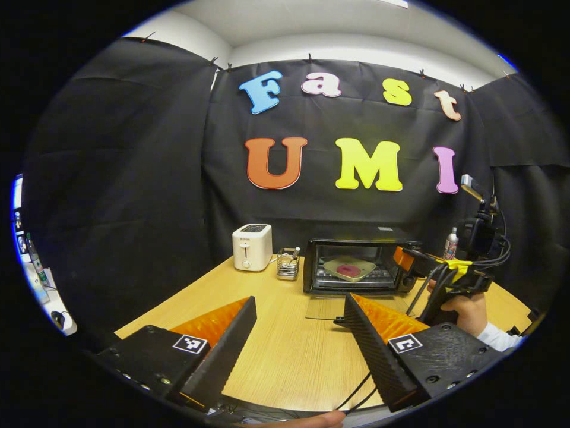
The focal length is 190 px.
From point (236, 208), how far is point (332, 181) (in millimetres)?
496

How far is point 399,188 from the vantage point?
0.800 m

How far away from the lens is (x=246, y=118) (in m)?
0.885

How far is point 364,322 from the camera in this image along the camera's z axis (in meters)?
0.092

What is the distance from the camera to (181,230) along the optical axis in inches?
31.74

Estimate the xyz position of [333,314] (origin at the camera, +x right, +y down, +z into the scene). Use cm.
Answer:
(11.5, 27.9, 39.4)

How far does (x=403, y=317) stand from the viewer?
0.085m

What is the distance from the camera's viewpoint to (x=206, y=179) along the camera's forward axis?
928 mm

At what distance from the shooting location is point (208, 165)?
35.72 inches

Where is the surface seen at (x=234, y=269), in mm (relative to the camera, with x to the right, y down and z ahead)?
(-188, 228, 649)

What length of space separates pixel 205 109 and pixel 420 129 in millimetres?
1164

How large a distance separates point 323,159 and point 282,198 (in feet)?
0.952

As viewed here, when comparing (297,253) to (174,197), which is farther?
(174,197)

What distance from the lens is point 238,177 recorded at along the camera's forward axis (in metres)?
0.916

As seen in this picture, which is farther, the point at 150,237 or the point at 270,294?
the point at 150,237

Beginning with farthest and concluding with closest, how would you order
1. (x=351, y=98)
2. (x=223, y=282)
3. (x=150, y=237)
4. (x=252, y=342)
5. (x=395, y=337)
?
(x=351, y=98) → (x=150, y=237) → (x=223, y=282) → (x=252, y=342) → (x=395, y=337)

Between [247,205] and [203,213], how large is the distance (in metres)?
0.239
